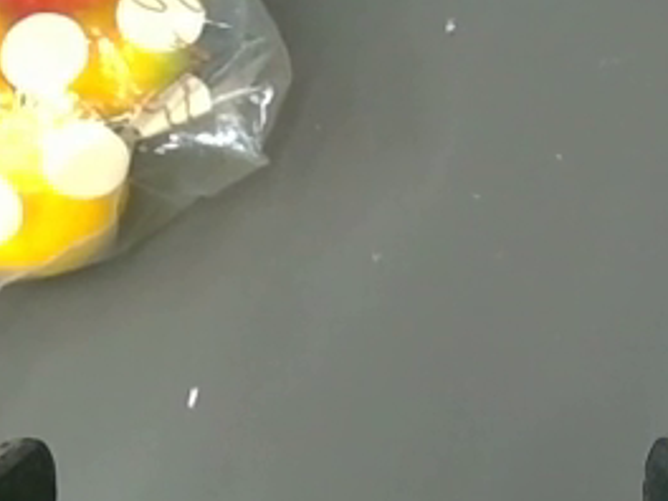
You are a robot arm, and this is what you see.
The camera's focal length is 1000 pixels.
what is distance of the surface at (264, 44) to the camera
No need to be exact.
~357 mm.
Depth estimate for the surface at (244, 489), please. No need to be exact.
~364 mm.
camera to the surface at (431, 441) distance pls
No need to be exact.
~352 mm.
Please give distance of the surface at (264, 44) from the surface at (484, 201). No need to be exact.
~102 mm.
